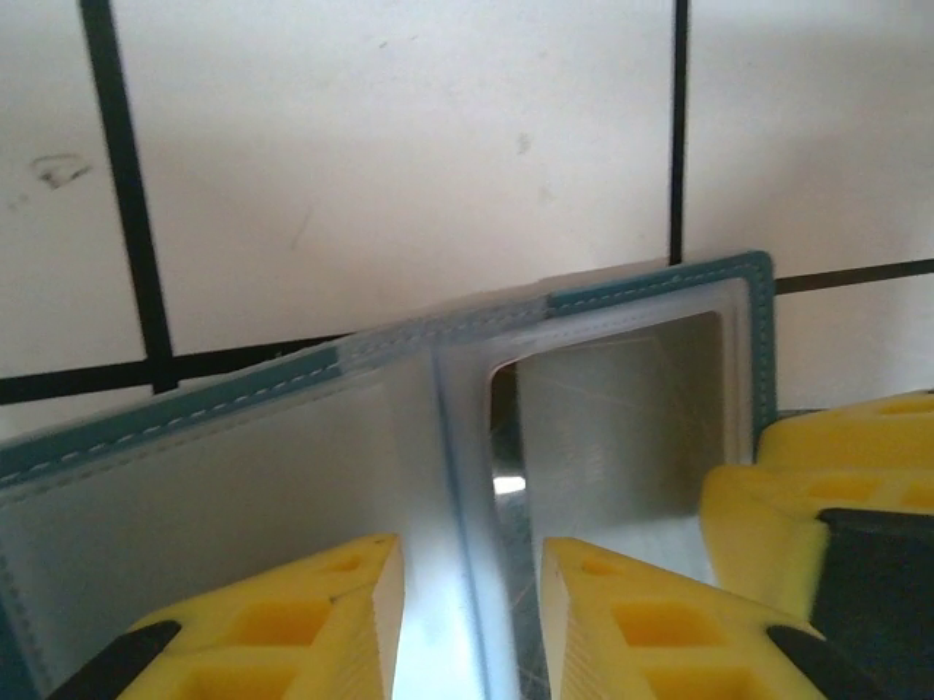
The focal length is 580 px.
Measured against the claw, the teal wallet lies left.
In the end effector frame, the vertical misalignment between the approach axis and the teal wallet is 1.5 cm up.
